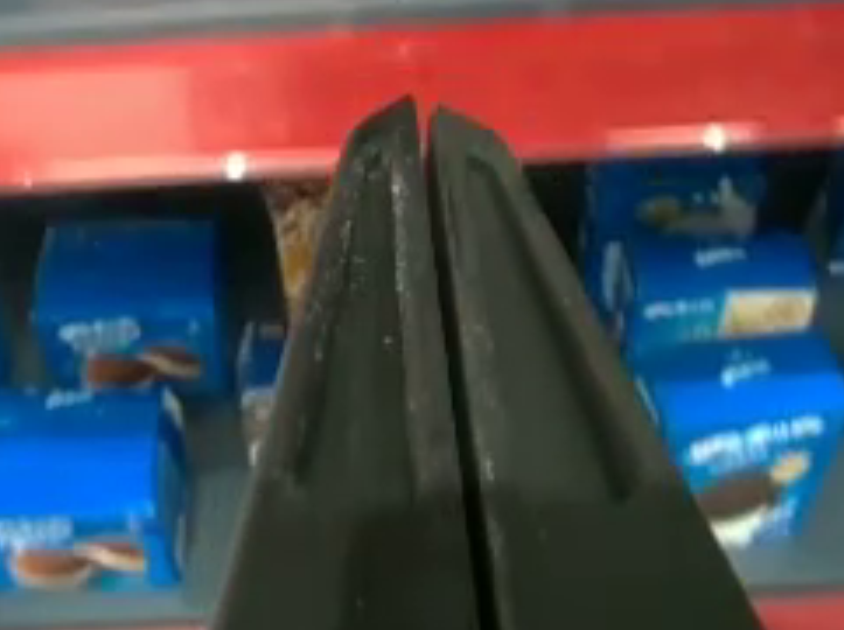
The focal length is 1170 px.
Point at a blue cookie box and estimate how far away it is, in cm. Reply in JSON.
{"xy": [751, 397], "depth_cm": 57.0}
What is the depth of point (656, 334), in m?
0.59
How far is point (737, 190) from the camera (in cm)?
62.0
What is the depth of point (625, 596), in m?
0.07
